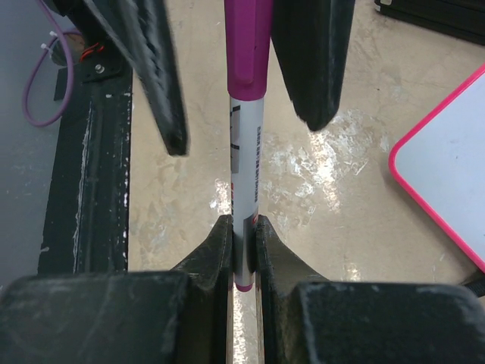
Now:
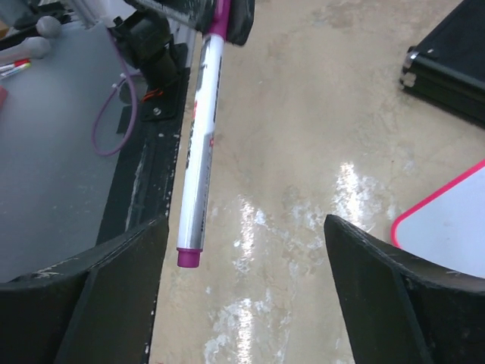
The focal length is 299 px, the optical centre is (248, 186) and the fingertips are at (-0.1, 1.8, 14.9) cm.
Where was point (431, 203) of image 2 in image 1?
[429, 124]
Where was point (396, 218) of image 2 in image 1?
[392, 148]
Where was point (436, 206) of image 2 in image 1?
[436, 125]
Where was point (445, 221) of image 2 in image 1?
[450, 138]
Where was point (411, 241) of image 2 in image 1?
[413, 169]
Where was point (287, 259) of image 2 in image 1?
[274, 213]
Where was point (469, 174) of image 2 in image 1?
[466, 86]
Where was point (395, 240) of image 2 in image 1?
[395, 171]
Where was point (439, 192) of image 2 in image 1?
[435, 111]
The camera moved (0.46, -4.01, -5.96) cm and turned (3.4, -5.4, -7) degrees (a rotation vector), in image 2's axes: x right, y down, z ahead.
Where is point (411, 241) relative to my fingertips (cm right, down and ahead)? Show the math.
Match in image 1: (413, 169)
Lens distortion: small
Corrected for the turn = (413, 169) rotated by (-3.4, 5.4, 7) degrees = (452, 209)
Disparity in x = 452 - 411 = 41 px
Pixels from centre = 452 - 248 = 204 px
Depth = (focal length * move right - pixels from centre * move ahead) / disparity = (299 * 0.46 - 204 * (-5.96)) / 41 = (137.54 - (-1215.84)) / 41 = 1353.38 / 41 = 33.0 cm
Right of the camera: about 18.2 cm
Down from the camera: about 6.2 cm
Offset = (right, down, depth) - fingertips = (18.2, 6.2, 33.0) - (-0.1, 1.8, 14.9) = (18.3, 4.4, 18.1) cm
Is that point where the fingertips would close? no
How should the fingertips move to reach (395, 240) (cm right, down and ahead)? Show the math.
Match in image 1: (395, 171)
Lens distortion: small
Corrected for the turn = (395, 171) rotated by (-3.4, 5.4, 7) degrees = (432, 209)
Disparity in x = 432 - 395 = 37 px
Pixels from centre = 432 - 248 = 184 px
Depth = (focal length * move right - pixels from centre * move ahead) / disparity = (299 * 0.46 - 184 * (-5.96)) / 37 = (137.54 - (-1096.64)) / 37 = 1234.18 / 37 = 33.4 cm
Right of the camera = (x - centre x) * depth / focal length = (395 - 248) * 33.4 / 299 = 16.4 cm
Down from the camera = (y - centre y) * depth / focal length = (240 - 186) * 33.4 / 299 = 6.0 cm
Offset = (right, down, depth) - fingertips = (16.4, 6.0, 33.4) - (-0.1, 1.8, 14.9) = (16.5, 4.2, 18.5) cm
Is that point where the fingertips would close? no
